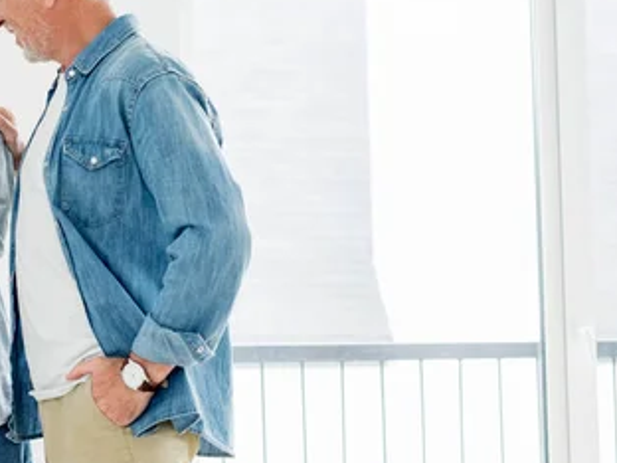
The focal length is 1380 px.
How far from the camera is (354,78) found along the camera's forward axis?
10.4ft

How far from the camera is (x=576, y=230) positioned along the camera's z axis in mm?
3225

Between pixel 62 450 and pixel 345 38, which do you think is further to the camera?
pixel 345 38

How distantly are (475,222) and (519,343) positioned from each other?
30 centimetres

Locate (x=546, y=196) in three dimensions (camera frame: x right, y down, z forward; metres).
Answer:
(0.55, -0.08, 3.23)

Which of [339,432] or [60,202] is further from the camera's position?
[339,432]

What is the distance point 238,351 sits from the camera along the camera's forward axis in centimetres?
310

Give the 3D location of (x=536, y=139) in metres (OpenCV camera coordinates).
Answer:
(0.53, -0.21, 3.26)

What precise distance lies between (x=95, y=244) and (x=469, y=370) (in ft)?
4.90

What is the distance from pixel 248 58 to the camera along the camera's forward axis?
3101 millimetres

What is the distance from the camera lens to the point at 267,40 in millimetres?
3109

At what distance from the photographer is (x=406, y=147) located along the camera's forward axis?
10.5 feet

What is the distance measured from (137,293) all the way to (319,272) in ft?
4.02

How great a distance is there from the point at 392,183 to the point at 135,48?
1.33 metres

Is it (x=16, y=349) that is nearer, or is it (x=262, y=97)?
(x=16, y=349)

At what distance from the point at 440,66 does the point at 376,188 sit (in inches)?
12.8

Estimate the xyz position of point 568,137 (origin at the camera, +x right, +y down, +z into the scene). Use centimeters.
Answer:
(60, -22, 323)

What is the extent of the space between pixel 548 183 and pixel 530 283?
0.24 metres

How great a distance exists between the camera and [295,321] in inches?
122

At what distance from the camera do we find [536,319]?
10.7 ft

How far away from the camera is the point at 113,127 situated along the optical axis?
191 cm
